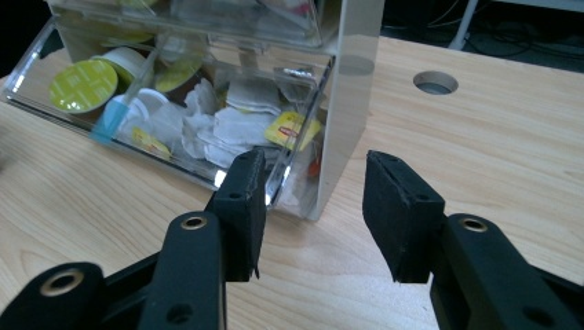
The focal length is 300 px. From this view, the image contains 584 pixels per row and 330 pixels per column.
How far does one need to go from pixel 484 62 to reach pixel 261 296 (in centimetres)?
38.0

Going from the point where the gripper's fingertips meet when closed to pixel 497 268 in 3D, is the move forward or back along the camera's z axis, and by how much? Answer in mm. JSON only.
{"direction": "back", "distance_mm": 58}

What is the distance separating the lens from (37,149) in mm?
327

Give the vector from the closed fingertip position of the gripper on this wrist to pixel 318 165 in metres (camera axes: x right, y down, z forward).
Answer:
(0.011, -0.006, 0.105)

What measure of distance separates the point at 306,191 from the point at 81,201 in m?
0.209

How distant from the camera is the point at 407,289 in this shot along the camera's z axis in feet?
0.655

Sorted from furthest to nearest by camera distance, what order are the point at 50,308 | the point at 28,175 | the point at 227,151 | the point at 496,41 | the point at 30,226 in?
the point at 496,41, the point at 28,175, the point at 30,226, the point at 227,151, the point at 50,308

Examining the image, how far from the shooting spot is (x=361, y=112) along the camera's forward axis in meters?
0.264

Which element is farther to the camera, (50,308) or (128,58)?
(128,58)

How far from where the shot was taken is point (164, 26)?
0.713 ft

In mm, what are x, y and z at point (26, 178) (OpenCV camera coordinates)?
(-266, 13, 299)

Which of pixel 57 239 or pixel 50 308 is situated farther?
pixel 57 239

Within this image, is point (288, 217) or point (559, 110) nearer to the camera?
point (288, 217)

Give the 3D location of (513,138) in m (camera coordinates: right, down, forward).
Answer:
(0.211, -0.025, 0.283)

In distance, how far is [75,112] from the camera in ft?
0.751

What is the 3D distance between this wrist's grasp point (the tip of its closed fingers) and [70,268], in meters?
0.076

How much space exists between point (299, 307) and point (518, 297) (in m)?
0.169

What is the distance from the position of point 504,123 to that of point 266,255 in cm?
26.7

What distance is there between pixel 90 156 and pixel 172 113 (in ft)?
0.506

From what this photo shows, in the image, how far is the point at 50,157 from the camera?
1.038ft

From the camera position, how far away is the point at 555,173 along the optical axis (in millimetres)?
252

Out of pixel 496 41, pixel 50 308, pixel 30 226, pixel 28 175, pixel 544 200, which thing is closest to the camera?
pixel 50 308

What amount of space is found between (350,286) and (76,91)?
257 millimetres

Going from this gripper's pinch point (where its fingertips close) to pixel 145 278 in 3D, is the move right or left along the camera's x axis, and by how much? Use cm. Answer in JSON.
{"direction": "left", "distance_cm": 4.1}

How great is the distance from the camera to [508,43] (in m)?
1.602

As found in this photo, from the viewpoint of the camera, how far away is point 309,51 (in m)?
0.168

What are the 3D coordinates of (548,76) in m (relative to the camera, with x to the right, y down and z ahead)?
(0.298, -0.103, 0.344)
